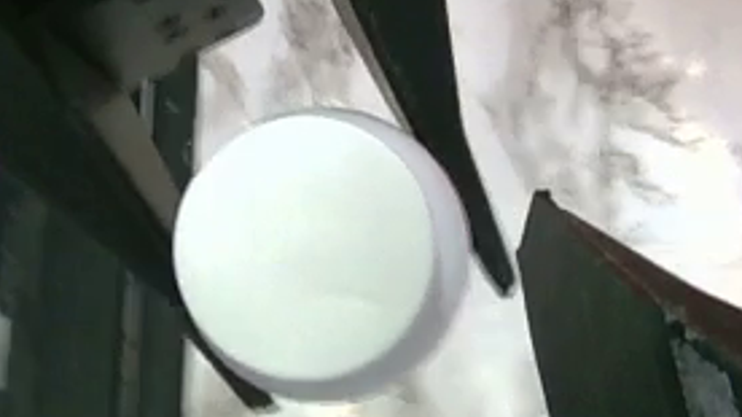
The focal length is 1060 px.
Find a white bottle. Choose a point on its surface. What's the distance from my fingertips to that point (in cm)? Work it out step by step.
Where the fingertips would meet: pixel (219, 237), depth ≈ 14.9 cm
White bottle: pixel (323, 238), depth ≈ 15.3 cm
Forward = object depth - fingertip depth = 15.3 - 14.9 = 0.4 cm
Right of the fingertips ≈ 1.5 cm
Down from the fingertips ≈ 0.1 cm
Distance = sqrt(forward^2 + right^2 + down^2) = sqrt(0.4^2 + 1.5^2 + 0.1^2) = 1.6 cm
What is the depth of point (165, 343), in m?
0.493
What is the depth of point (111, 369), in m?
0.495
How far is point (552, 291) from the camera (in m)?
0.133
